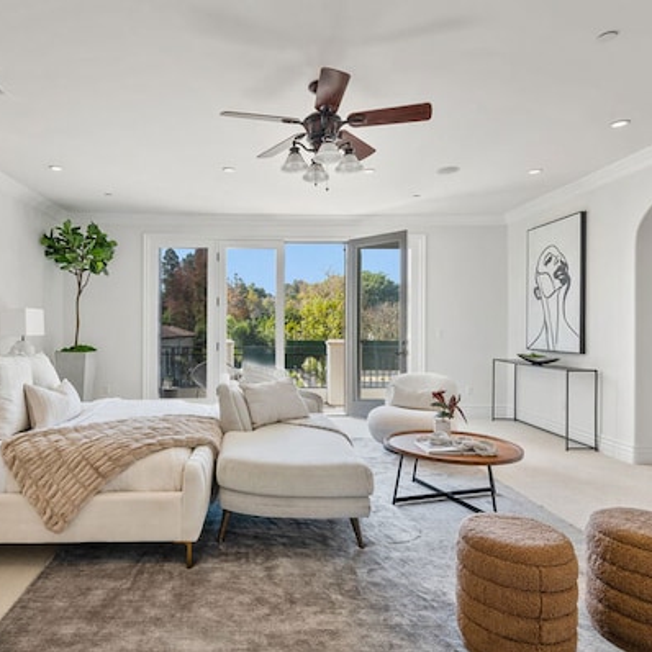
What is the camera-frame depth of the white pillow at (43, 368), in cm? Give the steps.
Edges: (40, 352), (46, 387)
Actual size across the view ≈ 26.5 cm
Size in pixels = √((46 − 40)² + (387 − 352)²) = 36 px
Focal length ≈ 490 px
Depth = focal length × actual size / size in pixels = 490 × 26.5 / 36 = 360.7 cm
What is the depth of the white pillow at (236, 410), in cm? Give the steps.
Edges: (226, 381), (237, 431)
Actual size across the view ≈ 35.0 cm
Size in pixels = √((237 − 226)² + (431 − 381)²) = 51 px
Depth = focal length × actual size / size in pixels = 490 × 35.0 / 51 = 336.3 cm
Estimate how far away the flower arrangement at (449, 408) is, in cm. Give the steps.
Edges: (431, 392), (466, 422)
Actual size across the view ≈ 31.6 cm
Size in pixels = √((466 − 431)² + (422 − 392)²) = 46 px
Depth = focal length × actual size / size in pixels = 490 × 31.6 / 46 = 336.6 cm
